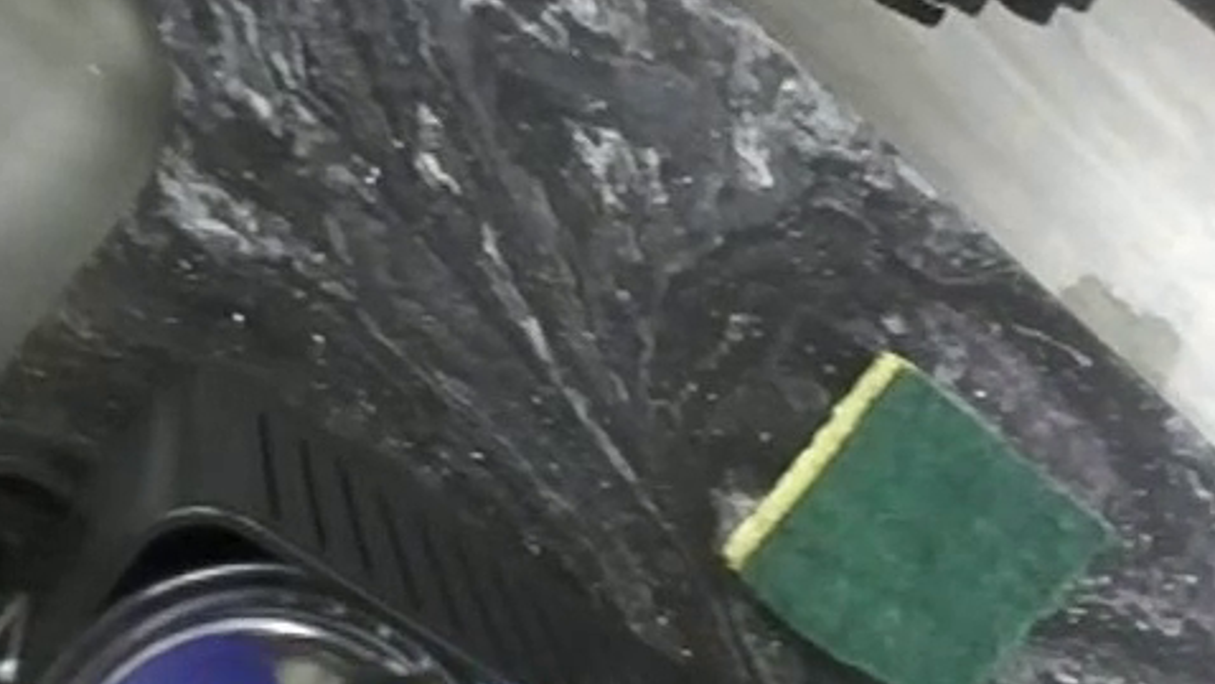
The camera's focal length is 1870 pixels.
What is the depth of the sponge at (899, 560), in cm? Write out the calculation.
Physical size ≈ 7.2 cm
Edges: (824, 649), (1003, 438)
Apparent size = √((1003 − 824)² + (649 − 438)²) = 277 px
Depth = focal length × physical size ÷ apparent size = 1870 × 7.2 ÷ 277 = 48.6 cm
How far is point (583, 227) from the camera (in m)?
0.459
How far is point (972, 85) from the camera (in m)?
1.410
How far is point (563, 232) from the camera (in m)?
0.459
